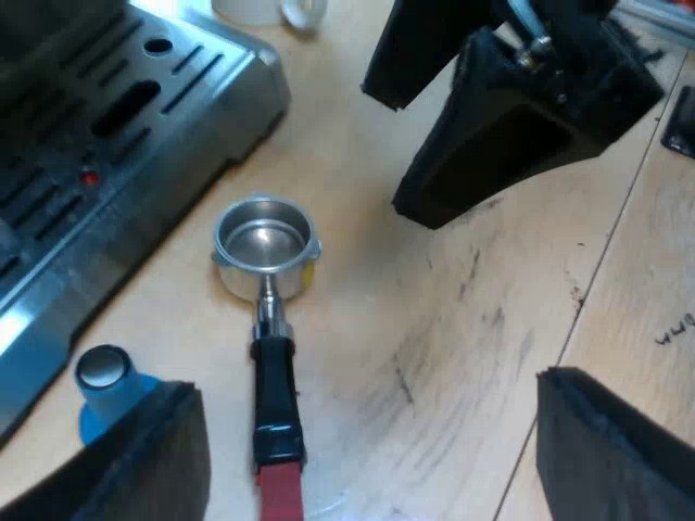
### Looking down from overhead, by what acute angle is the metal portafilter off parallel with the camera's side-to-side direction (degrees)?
88

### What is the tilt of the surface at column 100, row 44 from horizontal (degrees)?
3

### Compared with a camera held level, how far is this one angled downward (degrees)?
55

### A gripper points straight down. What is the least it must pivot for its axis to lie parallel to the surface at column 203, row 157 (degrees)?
7

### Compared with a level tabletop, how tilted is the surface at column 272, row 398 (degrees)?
7

